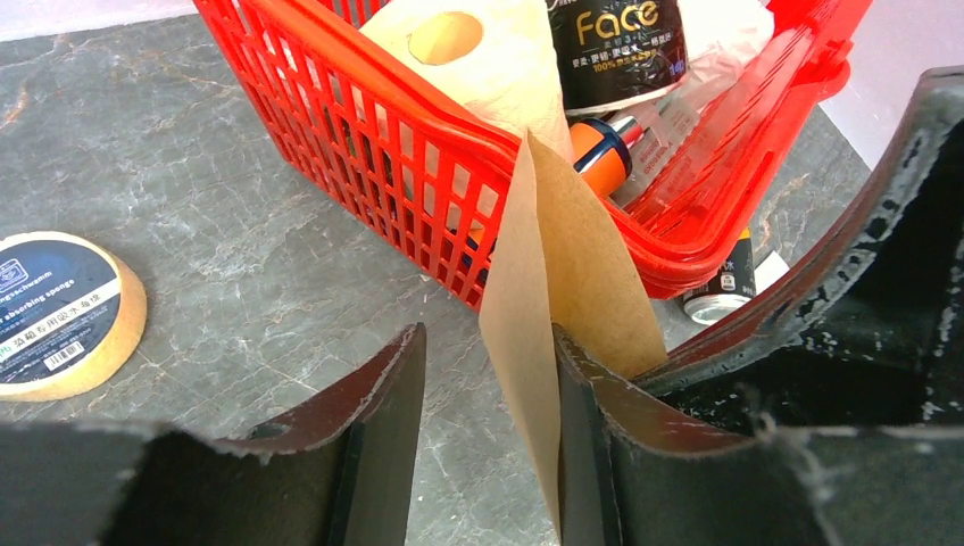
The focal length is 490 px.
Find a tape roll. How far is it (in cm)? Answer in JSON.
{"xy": [72, 290], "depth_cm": 31.3}
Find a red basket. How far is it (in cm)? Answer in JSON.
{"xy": [339, 99], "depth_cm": 24.6}
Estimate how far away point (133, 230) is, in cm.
37.5
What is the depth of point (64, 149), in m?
0.390
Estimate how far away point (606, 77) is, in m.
0.346
